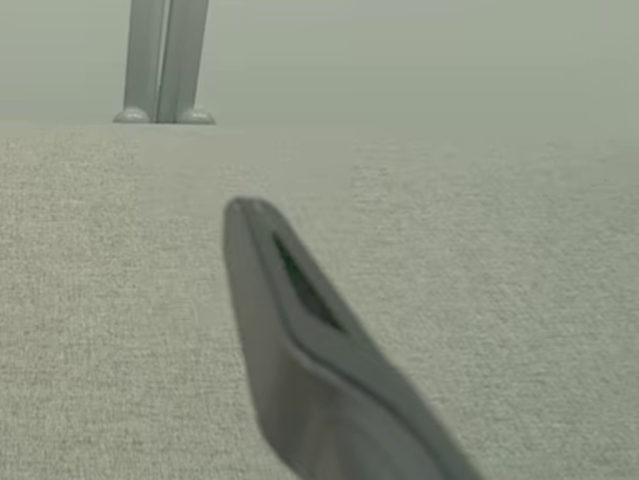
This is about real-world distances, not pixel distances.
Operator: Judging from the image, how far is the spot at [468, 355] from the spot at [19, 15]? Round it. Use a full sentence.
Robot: From the spot at [468, 355] to the spot at [19, 15] it is 56 centimeters.
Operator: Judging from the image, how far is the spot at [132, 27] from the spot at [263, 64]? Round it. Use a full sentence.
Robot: From the spot at [132, 27] to the spot at [263, 64] it is 14 centimeters.
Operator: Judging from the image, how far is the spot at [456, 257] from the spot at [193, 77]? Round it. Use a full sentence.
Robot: From the spot at [456, 257] to the spot at [193, 77] it is 48 centimeters.
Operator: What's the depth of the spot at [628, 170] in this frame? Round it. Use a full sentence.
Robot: The distance between the lens and the spot at [628, 170] is 54 centimeters.
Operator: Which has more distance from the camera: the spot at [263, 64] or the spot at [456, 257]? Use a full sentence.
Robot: Checking the spot at [456, 257] against the spot at [263, 64], the farther from the camera turns out to be the spot at [263, 64].
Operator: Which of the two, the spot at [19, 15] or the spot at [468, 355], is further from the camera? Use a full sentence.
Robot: Comparing the spot at [468, 355] and the spot at [19, 15], the more distant object is the spot at [19, 15].
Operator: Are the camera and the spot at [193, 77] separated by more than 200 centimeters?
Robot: No.
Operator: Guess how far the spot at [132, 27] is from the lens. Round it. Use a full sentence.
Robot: In this image, the depth of the spot at [132, 27] is roughly 77 centimeters.
